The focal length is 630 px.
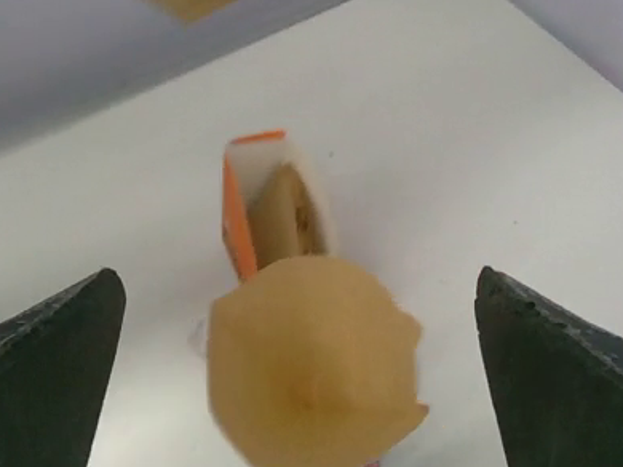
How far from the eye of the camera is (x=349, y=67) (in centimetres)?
72.1

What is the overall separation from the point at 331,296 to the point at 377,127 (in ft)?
1.254

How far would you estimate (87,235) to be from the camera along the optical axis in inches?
24.21

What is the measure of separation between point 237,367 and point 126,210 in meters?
0.367

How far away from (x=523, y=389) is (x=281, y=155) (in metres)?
0.399

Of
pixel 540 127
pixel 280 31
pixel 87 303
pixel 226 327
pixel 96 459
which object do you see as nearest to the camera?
pixel 87 303

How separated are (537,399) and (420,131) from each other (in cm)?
57.6

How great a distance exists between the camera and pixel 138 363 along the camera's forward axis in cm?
54.4

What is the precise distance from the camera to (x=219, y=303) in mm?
319

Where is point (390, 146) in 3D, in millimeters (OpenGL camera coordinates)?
(83, 92, -657)

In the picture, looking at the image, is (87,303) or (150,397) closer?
(87,303)

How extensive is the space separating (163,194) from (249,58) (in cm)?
21.0

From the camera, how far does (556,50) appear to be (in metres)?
0.721

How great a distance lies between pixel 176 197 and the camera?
0.634 meters

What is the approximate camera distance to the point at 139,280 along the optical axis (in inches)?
23.08

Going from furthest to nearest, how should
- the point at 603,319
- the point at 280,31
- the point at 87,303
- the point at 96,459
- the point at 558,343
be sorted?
the point at 280,31
the point at 603,319
the point at 96,459
the point at 87,303
the point at 558,343

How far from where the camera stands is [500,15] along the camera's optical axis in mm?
758

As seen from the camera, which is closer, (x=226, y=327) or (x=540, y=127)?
(x=226, y=327)

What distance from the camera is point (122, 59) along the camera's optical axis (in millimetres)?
720

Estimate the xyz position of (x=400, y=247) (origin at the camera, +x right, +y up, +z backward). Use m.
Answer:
(0.084, -0.012, -0.592)

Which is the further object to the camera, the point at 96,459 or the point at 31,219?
the point at 31,219

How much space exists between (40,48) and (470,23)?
0.497m

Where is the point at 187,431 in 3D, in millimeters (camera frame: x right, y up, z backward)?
(-100, -158, -512)
